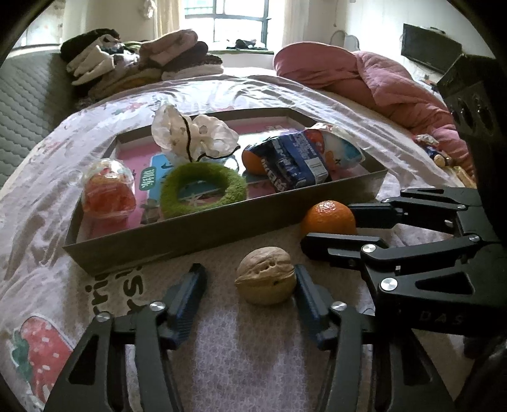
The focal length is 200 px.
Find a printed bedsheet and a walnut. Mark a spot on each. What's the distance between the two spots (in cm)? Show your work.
Printed bedsheet: at (253, 348), depth ~ 8.9 cm
Walnut: at (266, 275), depth ~ 9.5 cm
Offset in the image plane ~ 4.2 cm
Depth offset = 9.5 - 8.9 = 0.6 cm
Straight-line distance = sqrt(offset in the image plane**2 + depth offset**2) = sqrt(4.2**2 + 0.6**2) = 4.2 cm
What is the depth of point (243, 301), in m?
0.108
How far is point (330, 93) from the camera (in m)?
0.647
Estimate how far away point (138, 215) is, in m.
0.154
